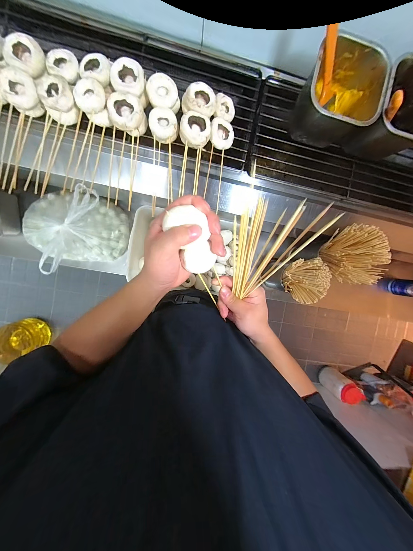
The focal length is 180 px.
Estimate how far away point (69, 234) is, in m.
0.47
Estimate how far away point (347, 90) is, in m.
0.30
